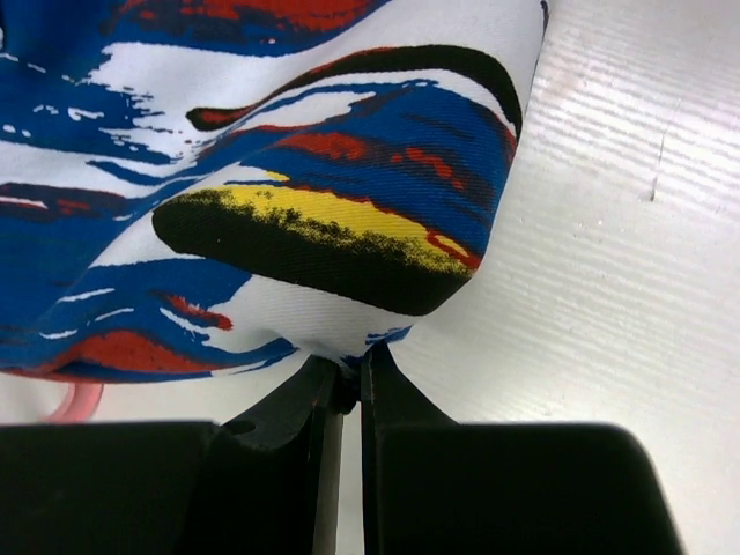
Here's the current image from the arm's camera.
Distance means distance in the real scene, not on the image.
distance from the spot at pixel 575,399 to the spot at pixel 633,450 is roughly 178 mm
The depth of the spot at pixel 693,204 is 172 mm.
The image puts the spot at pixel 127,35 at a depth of 199 mm.
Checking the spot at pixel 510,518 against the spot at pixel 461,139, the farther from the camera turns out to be the spot at pixel 461,139.
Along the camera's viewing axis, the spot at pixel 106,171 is 208 mm out.
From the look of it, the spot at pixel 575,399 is 194 mm from the camera.
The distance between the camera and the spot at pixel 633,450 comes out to 33 mm.
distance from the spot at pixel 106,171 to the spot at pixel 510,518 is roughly 230 mm
